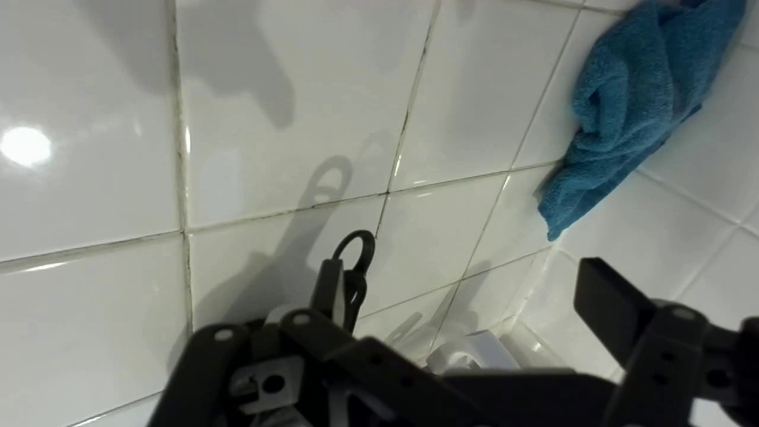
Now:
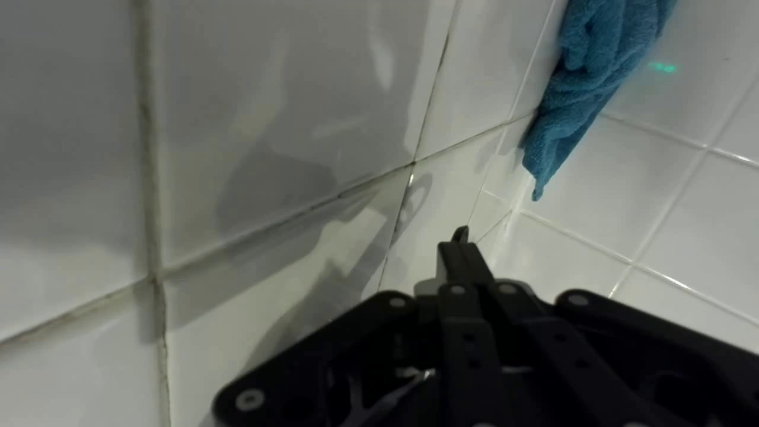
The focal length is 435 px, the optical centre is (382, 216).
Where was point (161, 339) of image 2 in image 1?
[186, 264]
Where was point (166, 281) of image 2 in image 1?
[190, 234]
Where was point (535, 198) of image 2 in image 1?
[549, 239]
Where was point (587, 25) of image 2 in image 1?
[591, 98]
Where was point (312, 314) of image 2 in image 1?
[297, 280]
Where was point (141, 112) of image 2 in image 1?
[177, 155]
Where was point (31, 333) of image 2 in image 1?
[123, 242]
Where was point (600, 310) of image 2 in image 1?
on the gripper
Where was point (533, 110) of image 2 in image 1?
[556, 161]
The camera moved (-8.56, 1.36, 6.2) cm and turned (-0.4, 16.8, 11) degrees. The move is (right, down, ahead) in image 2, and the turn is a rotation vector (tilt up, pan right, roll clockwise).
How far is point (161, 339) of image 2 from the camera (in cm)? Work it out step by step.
In image 1: (186, 264)
Lens distortion: small
Without the rotation = (186, 264) rotated by (0.4, -16.8, -11) degrees = (21, 328)
Disparity in x = 21 - 161 = -140 px
Pixels from centre = 21 - 382 = -361 px
Depth = (focal length * move right - pixels from centre * move ahead) / disparity = (435 * (-8.56) - (-361) * 6.2) / (-140) = (-3723.6 - (-2238.2)) / (-140) = -1485.4 / (-140) = 10.6 cm
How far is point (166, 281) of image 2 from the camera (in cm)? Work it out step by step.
In image 1: (190, 234)
Lens distortion: small
Without the rotation = (190, 234) rotated by (0.4, -16.8, -11) degrees = (19, 292)
Disparity in x = 19 - 166 = -147 px
Pixels from centre = 19 - 382 = -363 px
Depth = (focal length * move right - pixels from centre * move ahead) / disparity = (435 * (-8.56) - (-363) * 6.2) / (-147) = (-3723.6 - (-2250.6)) / (-147) = -1473 / (-147) = 10.0 cm
